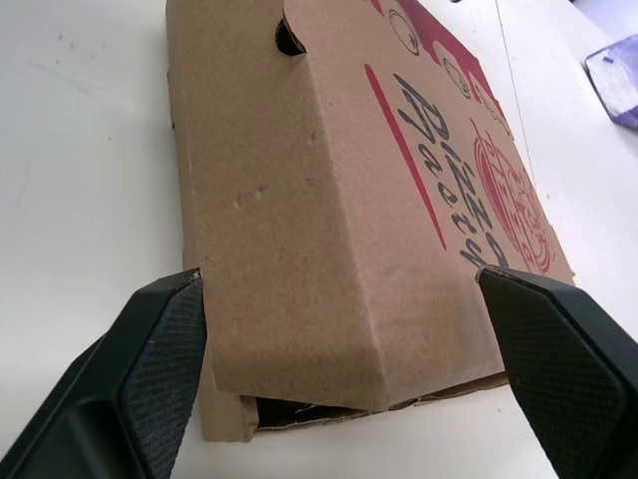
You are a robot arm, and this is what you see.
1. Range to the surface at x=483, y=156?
about 18.4 cm
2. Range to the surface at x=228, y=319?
about 8.7 cm
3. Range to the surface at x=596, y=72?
about 54.6 cm
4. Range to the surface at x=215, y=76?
about 10.8 cm
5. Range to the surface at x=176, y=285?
about 7.9 cm
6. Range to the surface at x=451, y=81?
about 18.7 cm
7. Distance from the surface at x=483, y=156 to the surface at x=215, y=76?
about 13.1 cm
